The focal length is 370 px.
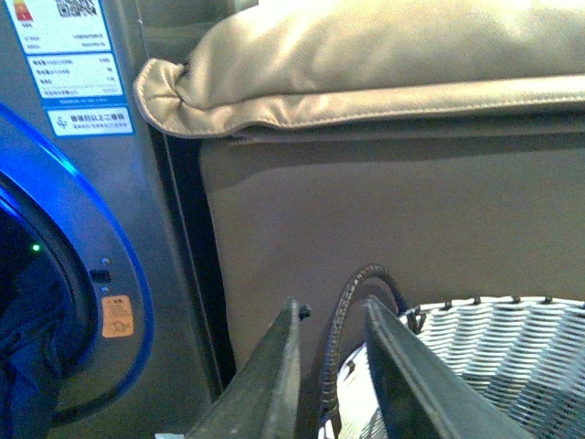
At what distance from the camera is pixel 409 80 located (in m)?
0.28

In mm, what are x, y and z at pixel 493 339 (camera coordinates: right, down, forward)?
(229, 133, 413)

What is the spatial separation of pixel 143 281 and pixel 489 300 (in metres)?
0.37

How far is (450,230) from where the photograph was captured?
0.36 meters

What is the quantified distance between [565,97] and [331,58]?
0.574ft

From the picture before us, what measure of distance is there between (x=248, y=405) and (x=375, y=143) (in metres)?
0.28

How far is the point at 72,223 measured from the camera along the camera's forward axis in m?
0.34

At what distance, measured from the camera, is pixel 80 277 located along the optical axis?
384 mm

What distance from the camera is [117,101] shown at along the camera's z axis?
0.28 metres

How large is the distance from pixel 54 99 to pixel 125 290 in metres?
0.20

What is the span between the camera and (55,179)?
0.32 metres

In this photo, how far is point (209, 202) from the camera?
0.36 meters

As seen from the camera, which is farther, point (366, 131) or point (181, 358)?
point (181, 358)

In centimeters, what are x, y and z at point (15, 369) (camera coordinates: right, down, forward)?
(-31.1, 16.3, 40.4)

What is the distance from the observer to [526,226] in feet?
1.15

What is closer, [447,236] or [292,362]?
[292,362]

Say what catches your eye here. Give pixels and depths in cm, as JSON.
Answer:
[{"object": "clothes", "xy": [26, 366], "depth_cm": 40.6}, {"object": "machine", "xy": [137, 229], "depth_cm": 34.3}]

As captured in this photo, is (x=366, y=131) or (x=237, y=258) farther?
(x=237, y=258)
